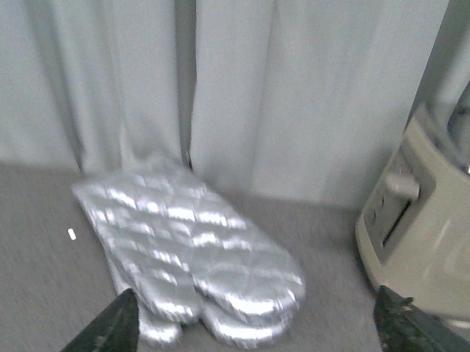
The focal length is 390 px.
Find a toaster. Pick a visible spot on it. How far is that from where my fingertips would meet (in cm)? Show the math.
Where the fingertips would meet: pixel (255, 299), depth ≈ 10.2 cm
Toaster: pixel (443, 223), depth ≈ 34.3 cm
Forward = object depth - fingertip depth = 34.3 - 10.2 = 24.1 cm
Right of the fingertips ≈ 19.1 cm
Down from the fingertips ≈ -2.3 cm
Total distance = √(forward² + right² + down²) = √(24.1² + 19.1² + (-2.3)²) = 30.8 cm
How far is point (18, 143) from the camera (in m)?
0.52
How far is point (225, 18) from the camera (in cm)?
39.1
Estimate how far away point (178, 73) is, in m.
0.46
